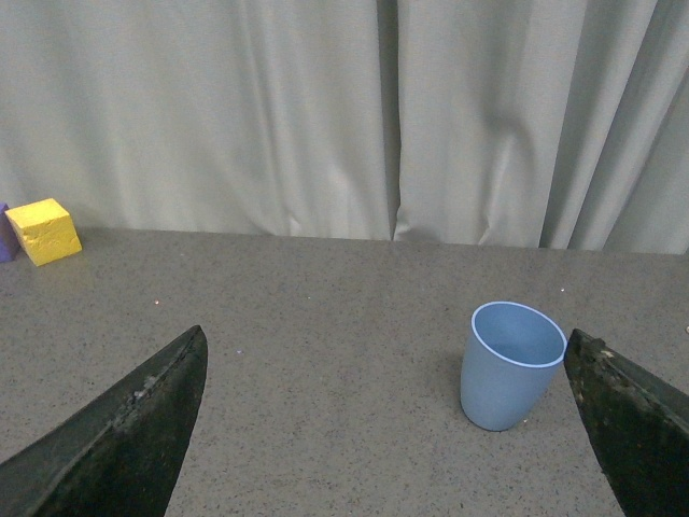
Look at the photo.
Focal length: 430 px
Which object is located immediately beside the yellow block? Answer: A purple object.
I need to know if the yellow block at <44, 229> is closer than 49 inches to the camera. Answer: Yes.
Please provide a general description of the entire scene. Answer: A light blue cup stands on a speckled grey surface, on the right side of the view. A yellow block and a partly visible purple object lie at the far left, and a pale grey curtain hangs in the background. Two dark gripper fingers extend into the view from the lower corners.
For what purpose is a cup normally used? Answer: A cup is normally used for holding liquids to drink.
Give the 3D distance separating the curtain at <269, 119> and the cup at <511, 367>. Roughly is fine. Answer: Approximately 17 inches.
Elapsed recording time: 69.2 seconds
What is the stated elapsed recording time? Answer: The stated elapsed recording time is 69.2 seconds.
Work out how far pixel <42, 302> is from the camera's viewpoint. Roughly is fine. Answer: Approximately 20 inches.
Is the curtain at <269, 119> more remote from the camera than the cup at <511, 367>? Answer: Yes.
